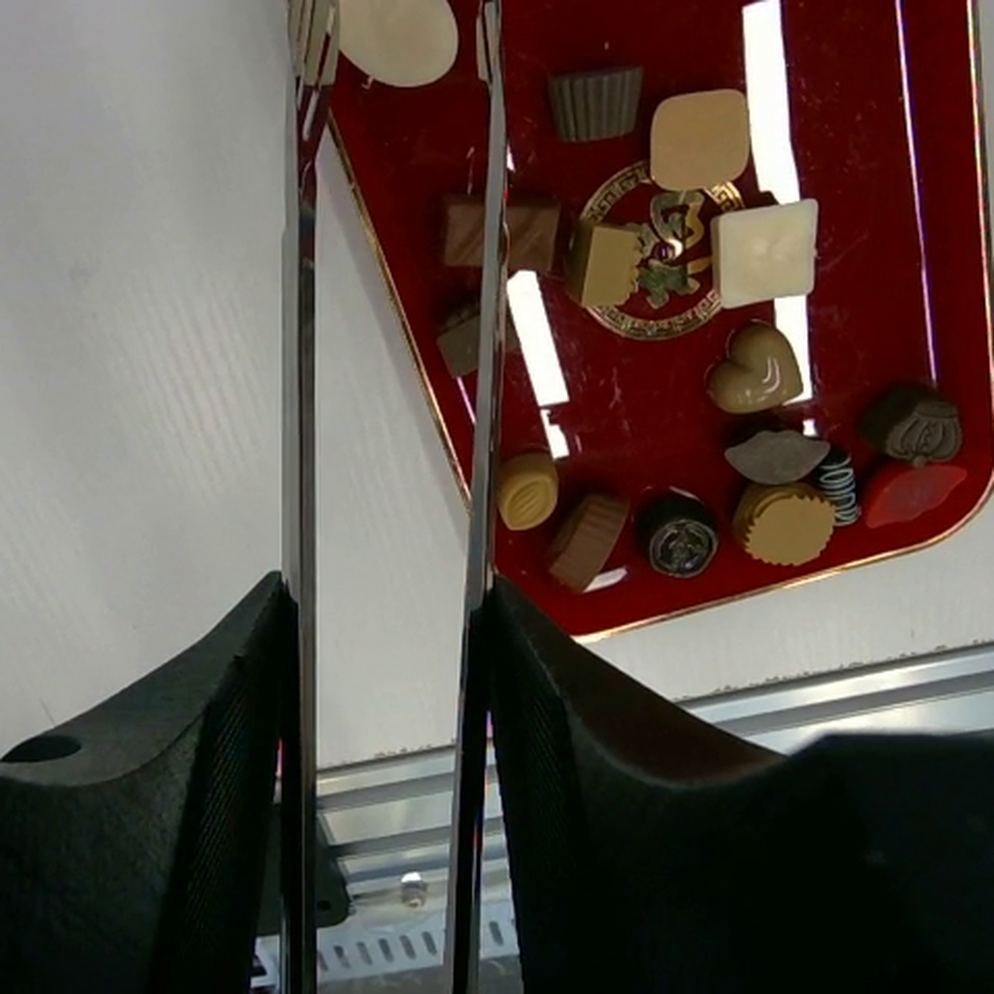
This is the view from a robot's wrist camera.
- the tan square near <698, 129> side relative to gripper (left/right): right
- the red tray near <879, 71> side relative to gripper (left/right): right
- the chocolate near <593, 104> side relative to gripper (left/right): right
